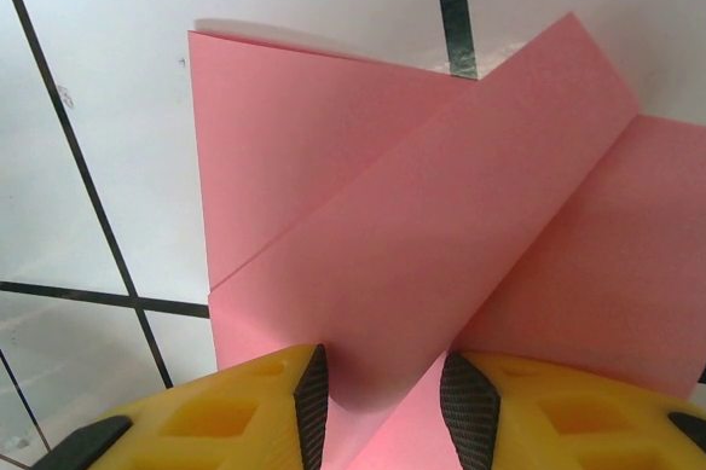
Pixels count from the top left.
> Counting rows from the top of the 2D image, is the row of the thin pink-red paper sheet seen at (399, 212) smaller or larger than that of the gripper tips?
smaller
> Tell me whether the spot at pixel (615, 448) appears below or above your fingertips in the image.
below
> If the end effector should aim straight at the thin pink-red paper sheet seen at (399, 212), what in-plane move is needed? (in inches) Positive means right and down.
0.0, -1.3
